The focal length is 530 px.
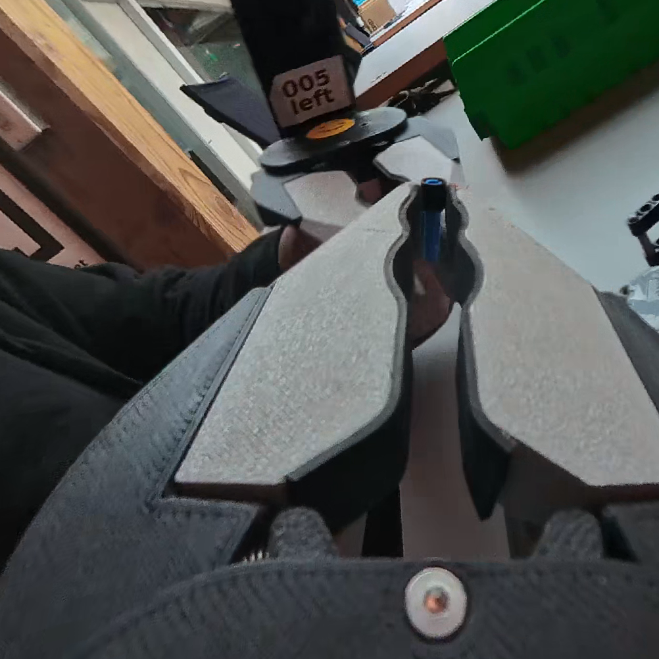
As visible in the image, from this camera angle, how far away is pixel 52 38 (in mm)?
955

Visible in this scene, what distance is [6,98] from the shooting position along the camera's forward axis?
34.84 inches

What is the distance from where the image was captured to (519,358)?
0.079 m

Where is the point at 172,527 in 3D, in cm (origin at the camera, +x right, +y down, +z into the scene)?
(-1.6, 2.1, 6.9)

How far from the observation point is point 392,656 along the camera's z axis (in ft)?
0.170

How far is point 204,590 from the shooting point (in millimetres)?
59

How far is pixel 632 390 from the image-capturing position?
0.072 metres

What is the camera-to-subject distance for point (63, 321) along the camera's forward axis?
42.7 centimetres

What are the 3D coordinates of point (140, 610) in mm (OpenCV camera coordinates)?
(-16, 25, 59)

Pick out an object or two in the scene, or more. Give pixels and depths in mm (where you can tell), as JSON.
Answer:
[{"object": "green bin", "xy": [602, 11], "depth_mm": 368}, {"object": "small blue pin", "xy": [429, 223]}]

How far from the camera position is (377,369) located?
0.268 ft
